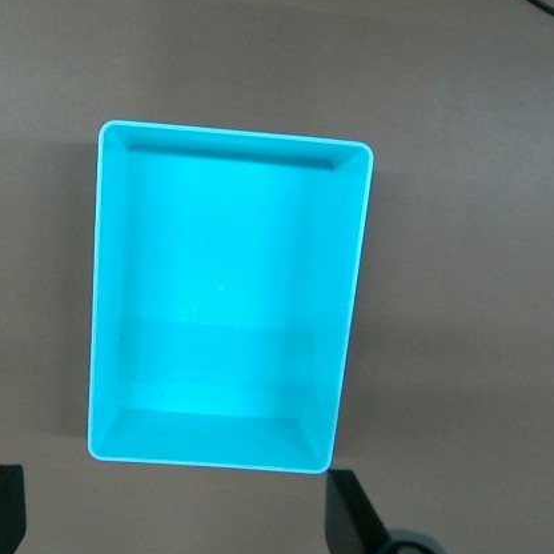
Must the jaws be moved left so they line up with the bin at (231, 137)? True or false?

false

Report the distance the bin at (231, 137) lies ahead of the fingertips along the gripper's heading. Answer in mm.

286

